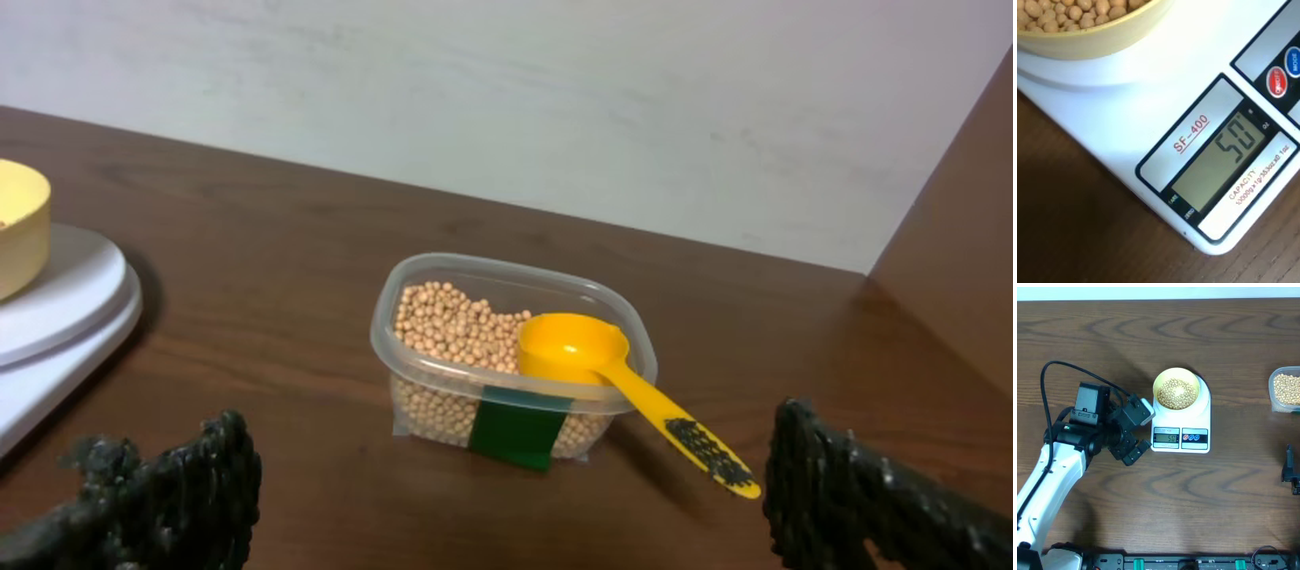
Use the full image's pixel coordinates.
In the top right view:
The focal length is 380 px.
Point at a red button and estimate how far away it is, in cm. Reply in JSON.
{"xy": [1277, 83], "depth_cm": 18.8}
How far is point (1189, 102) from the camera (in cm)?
18.2
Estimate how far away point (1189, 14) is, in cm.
18.0
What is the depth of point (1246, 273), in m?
0.186
